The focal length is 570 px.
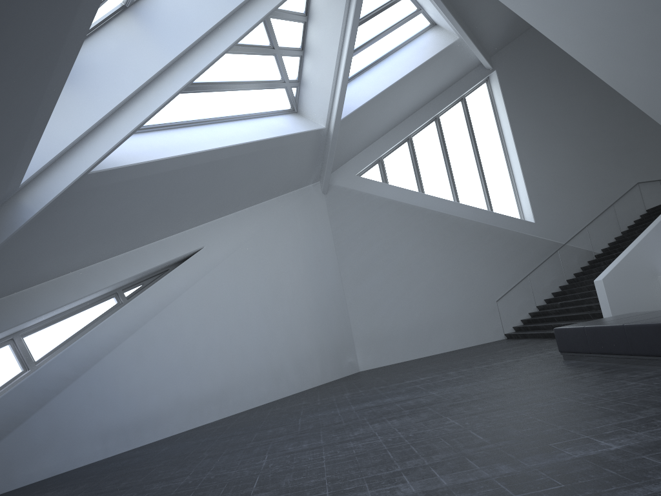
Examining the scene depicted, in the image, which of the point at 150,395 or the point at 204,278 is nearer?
the point at 150,395

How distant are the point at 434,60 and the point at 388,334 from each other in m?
8.86

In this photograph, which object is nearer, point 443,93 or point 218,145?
point 218,145

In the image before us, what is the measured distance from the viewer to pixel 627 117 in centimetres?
2271

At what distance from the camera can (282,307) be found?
1449 centimetres

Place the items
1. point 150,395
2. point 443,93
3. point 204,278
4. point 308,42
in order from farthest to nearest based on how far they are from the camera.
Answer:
point 443,93
point 308,42
point 204,278
point 150,395

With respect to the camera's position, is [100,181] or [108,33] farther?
[100,181]

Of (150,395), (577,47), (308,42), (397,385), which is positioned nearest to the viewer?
(150,395)

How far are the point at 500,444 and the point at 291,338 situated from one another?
986 cm

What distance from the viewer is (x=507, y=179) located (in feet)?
69.1

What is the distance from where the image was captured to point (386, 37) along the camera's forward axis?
57.9ft

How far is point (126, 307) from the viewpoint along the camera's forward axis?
1038 centimetres

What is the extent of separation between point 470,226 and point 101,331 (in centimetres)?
1318

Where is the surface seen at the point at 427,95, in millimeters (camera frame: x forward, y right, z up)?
(19582, 3323, 5200)

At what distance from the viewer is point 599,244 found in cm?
2098

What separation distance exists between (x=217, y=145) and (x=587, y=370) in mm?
8142

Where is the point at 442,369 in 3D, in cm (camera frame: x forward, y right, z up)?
(1270, 248, -270)

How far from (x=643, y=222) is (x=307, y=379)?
1387 centimetres

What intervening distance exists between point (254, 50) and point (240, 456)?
30.7 ft

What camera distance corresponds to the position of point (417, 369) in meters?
13.9

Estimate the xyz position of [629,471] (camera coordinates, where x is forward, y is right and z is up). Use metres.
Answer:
(3.62, 1.89, -1.41)

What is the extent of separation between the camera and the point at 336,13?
13.9 metres

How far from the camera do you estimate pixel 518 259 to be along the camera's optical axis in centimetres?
1975
